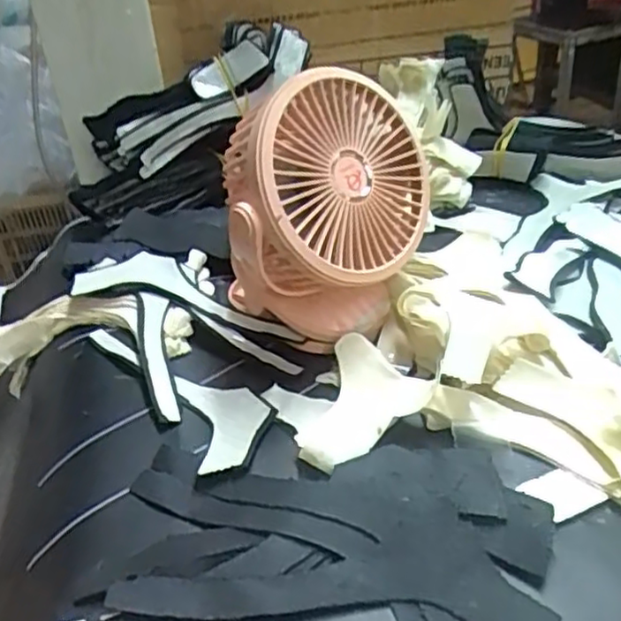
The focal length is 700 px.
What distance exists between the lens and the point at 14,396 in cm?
52.8

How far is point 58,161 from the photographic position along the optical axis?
1.315 m

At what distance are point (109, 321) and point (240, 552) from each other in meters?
0.237

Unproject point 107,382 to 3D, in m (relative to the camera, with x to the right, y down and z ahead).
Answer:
(-0.135, 0.048, 0.462)

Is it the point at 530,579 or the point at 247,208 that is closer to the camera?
the point at 530,579

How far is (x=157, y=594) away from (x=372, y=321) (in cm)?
22.3

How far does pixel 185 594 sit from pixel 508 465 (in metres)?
0.175

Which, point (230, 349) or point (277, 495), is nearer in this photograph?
point (277, 495)

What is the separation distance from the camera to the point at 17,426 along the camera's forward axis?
0.505 m

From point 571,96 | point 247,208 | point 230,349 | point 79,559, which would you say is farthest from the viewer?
point 571,96

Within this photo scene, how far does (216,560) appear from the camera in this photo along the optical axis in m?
0.321

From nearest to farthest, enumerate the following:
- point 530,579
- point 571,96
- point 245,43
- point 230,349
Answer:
point 530,579 → point 230,349 → point 245,43 → point 571,96

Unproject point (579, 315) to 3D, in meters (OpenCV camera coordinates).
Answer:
(0.179, 0.004, 0.462)

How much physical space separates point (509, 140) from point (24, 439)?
0.479m

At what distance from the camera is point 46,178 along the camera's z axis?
139.9cm

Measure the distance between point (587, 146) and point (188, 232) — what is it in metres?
0.358

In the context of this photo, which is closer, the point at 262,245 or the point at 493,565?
the point at 493,565

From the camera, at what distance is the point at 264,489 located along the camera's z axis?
0.355 metres

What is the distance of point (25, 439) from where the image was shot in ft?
1.576

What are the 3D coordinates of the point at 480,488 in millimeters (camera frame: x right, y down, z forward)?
(84, 88, 340)

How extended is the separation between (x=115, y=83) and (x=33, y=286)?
0.695ft

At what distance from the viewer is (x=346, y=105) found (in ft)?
1.402

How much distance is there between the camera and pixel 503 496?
342 mm
